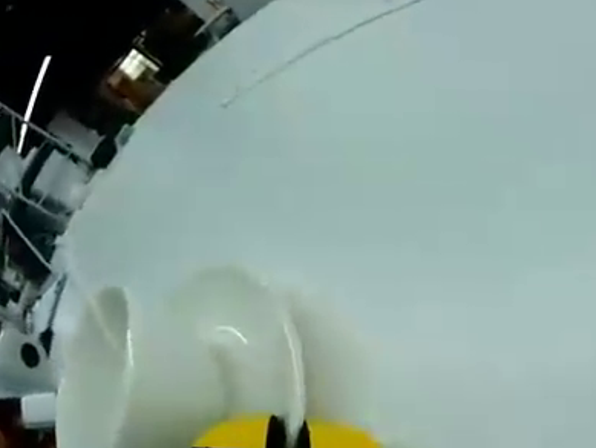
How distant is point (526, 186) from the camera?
112 millimetres

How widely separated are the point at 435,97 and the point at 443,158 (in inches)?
2.06

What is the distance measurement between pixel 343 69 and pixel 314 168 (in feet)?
0.383

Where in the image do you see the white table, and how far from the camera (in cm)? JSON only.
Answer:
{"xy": [524, 201], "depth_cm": 10.9}

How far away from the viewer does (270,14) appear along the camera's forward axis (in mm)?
651

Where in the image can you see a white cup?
[130, 401]

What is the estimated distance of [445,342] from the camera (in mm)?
104

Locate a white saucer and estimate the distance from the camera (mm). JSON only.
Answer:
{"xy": [248, 338], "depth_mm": 150}

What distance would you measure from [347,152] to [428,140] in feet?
0.176

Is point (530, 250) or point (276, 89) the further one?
point (276, 89)

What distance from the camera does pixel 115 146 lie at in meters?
1.180

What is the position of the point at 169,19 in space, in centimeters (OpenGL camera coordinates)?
(-207.8, 353.0, -434.6)

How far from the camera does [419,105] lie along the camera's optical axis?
17.8 centimetres

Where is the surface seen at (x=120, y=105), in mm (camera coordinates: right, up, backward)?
(-3124, 2234, -4910)

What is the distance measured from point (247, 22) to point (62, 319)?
2.972 ft

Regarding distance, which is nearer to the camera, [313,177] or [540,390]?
[540,390]

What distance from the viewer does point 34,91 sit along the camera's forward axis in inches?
149.19

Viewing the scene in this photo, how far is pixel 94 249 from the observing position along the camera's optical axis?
0.564m

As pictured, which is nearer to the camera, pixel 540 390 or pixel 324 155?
pixel 540 390

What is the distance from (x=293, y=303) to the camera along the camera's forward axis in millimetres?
160
